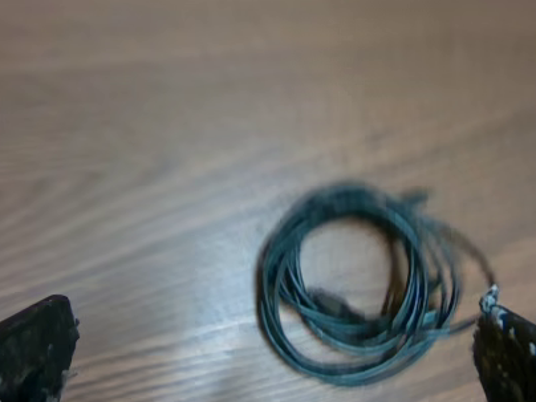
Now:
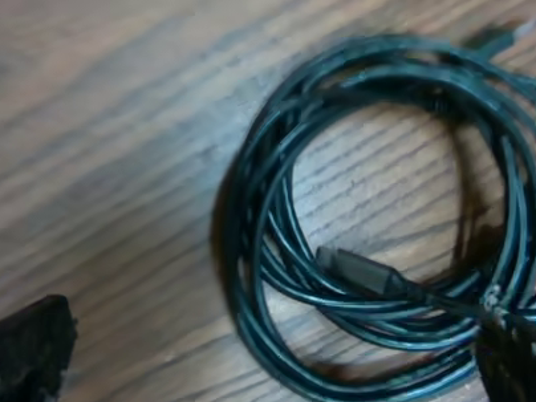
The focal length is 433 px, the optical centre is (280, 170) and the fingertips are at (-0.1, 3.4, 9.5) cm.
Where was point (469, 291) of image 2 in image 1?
[386, 325]
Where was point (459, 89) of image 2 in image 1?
[394, 218]
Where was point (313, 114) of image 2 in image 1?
[317, 215]
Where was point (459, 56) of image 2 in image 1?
[396, 201]
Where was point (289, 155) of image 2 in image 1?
[301, 233]
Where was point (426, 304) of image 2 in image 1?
[362, 323]
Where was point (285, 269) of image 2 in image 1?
[290, 292]
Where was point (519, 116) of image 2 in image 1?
[423, 242]
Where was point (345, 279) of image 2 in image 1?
[321, 304]
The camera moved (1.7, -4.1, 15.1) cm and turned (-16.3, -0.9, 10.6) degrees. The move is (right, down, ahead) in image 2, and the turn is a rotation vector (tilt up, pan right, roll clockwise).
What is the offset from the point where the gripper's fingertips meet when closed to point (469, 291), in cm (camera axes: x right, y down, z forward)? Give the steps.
Match in image 1: (386, 325)
Lens distortion: small
With the camera's turn undone = (386, 325) rotated by (16.3, 0.9, -10.6) degrees = (402, 175)
Disparity in y = 175 - 291 = -116 px
Pixels from centre = 175 - 170 = 5 px
Depth = (focal length * move down - pixels from centre * move ahead) / disparity = (433 * (-4.1) - 5 * 15.1) / (-116) = (-1775.3 - 75.5) / (-116) = -1850.8 / (-116) = 16.0 cm
Right of the camera = (x - centre x) * depth / focal length = (469 - 280) * 16.0 / 433 = 7.0 cm
Down from the camera = (y - centre y) * depth / focal length = (291 - 170) * 16.0 / 433 = 4.5 cm
From the fingertips = (right, down, depth) - fingertips = (7.0, 4.5, 16.0) - (-0.1, 3.4, 9.5) = (7.1, 1.1, 6.5) cm
Would the fingertips close on that exact spot? no
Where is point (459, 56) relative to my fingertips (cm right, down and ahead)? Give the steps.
Match in image 1: (396, 201)
Lens distortion: small
With the camera's turn undone = (396, 201) rotated by (16.3, 0.9, -10.6) degrees = (399, 53)
Disparity in x = 399 - 459 = -60 px
Pixels from centre = 399 - 280 = 119 px
Depth = (focal length * move right - pixels from centre * move ahead) / disparity = (433 * 1.7 - 119 * 15.1) / (-60) = (736.1 - 1796.9) / (-60) = -1060.8 / (-60) = 17.7 cm
Right of the camera = (x - centre x) * depth / focal length = (459 - 280) * 17.7 / 433 = 7.3 cm
Down from the camera = (y - centre y) * depth / focal length = (56 - 170) * 17.7 / 433 = -4.7 cm
From the fingertips = (right, down, depth) - fingertips = (7.3, -4.7, 17.7) - (-0.1, 3.4, 9.5) = (7.4, -8.1, 8.2) cm
Would the fingertips close on that exact spot? no
